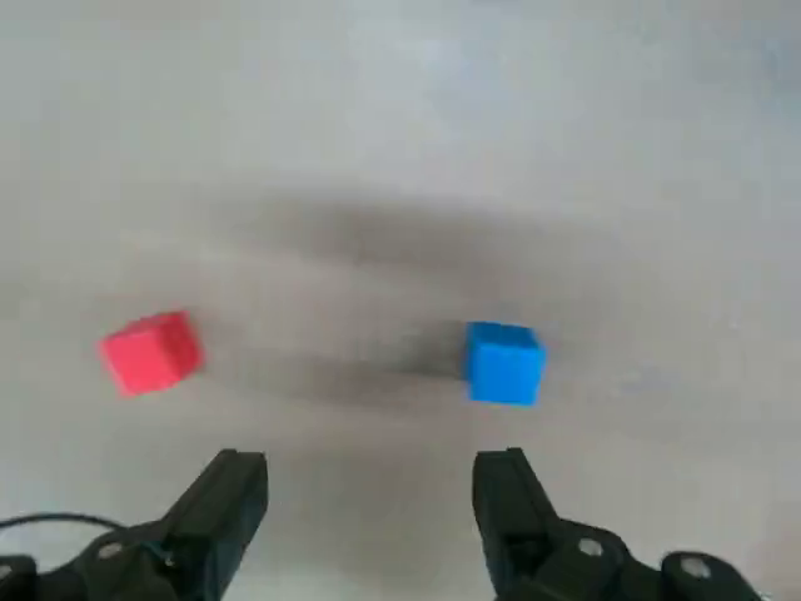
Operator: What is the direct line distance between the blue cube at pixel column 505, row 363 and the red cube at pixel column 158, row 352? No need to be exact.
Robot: 18cm
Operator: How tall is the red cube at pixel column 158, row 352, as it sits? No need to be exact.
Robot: 4cm
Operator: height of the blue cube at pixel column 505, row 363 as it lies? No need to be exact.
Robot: 4cm
